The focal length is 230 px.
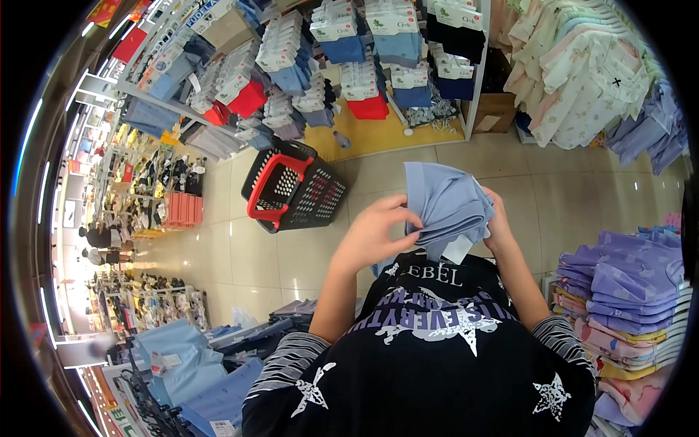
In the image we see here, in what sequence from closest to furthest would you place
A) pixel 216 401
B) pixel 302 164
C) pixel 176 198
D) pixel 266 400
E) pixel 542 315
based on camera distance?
pixel 266 400, pixel 542 315, pixel 216 401, pixel 302 164, pixel 176 198

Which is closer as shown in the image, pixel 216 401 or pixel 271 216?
pixel 216 401

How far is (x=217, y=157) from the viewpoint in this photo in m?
1.084

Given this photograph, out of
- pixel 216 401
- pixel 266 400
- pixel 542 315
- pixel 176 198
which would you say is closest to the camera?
pixel 266 400

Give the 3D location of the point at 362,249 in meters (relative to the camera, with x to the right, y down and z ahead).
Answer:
(0.007, 0.026, 0.287)

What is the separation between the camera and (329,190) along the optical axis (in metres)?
1.195

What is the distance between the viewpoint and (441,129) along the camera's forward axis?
4.023 feet

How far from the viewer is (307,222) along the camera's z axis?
1161 millimetres

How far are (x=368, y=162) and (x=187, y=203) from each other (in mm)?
1958

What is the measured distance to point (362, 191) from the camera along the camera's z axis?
142.8cm

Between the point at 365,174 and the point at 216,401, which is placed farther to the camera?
the point at 365,174

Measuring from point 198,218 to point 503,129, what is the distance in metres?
2.905

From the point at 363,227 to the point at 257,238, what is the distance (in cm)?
166.4

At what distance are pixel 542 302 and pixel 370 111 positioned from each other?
80.9 centimetres

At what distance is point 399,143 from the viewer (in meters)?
1.314

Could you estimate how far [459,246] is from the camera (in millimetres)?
334

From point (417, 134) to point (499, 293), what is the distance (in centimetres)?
121.9

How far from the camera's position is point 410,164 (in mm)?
316

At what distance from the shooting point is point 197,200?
2.016 metres

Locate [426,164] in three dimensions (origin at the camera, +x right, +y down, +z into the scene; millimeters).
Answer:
(105, -98, 320)

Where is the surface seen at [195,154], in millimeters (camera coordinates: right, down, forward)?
(-2124, -976, 2264)

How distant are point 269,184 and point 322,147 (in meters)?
0.476

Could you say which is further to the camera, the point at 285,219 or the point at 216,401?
the point at 285,219
